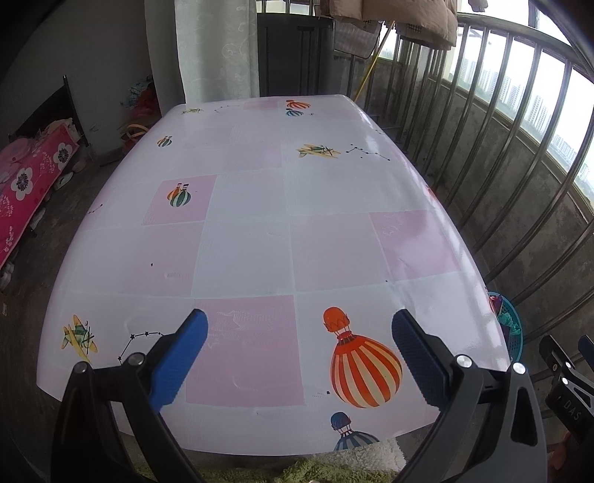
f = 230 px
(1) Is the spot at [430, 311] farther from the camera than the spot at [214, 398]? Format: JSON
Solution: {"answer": true}
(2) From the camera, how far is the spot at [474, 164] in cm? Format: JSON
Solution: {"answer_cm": 74}
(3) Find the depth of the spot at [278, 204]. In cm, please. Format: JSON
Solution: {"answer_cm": 27}
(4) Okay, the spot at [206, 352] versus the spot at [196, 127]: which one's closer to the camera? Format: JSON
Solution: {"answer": "spot at [206, 352]"}
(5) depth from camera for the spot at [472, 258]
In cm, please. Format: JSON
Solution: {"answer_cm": 23}
